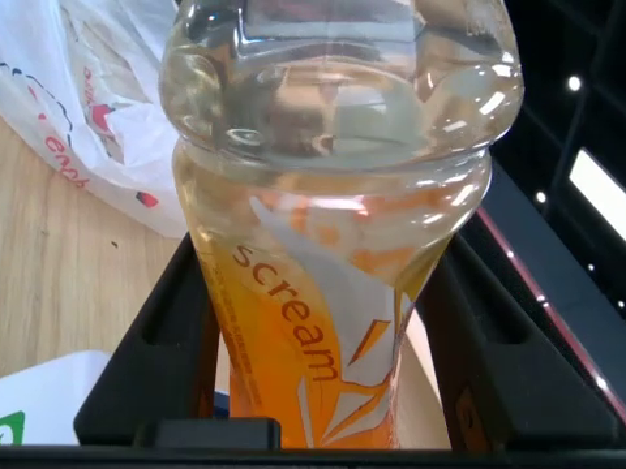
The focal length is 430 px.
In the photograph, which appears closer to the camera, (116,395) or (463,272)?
(116,395)

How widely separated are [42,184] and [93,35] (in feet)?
0.81

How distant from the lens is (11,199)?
21.9 centimetres

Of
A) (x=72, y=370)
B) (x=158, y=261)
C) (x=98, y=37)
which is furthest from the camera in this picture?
(x=98, y=37)

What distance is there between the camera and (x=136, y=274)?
0.31 meters

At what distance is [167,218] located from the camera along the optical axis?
1.064 ft

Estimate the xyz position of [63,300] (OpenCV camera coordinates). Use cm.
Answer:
(-13.4, 3.6, 22.3)

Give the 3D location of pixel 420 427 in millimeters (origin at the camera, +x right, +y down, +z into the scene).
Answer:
(115, 208, 465)

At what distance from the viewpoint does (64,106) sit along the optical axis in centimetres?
23.1

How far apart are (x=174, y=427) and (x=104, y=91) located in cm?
39.9

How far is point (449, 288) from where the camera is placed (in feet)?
0.31

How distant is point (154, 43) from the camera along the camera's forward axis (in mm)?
450

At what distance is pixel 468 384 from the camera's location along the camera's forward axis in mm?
82

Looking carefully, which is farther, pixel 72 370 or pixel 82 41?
pixel 82 41

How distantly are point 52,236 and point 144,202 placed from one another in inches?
2.78

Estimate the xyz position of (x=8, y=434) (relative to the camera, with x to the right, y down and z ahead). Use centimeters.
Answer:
(-9.7, 6.4, 13.1)

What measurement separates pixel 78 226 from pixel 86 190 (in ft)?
0.12

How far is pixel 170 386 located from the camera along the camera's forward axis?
0.07m

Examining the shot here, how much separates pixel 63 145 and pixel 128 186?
0.164ft

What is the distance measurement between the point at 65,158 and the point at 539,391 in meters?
0.27

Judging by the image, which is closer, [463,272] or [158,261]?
[463,272]

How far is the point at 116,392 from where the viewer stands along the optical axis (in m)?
0.07

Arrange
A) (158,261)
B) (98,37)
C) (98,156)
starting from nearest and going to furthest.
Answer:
1. (98,156)
2. (158,261)
3. (98,37)
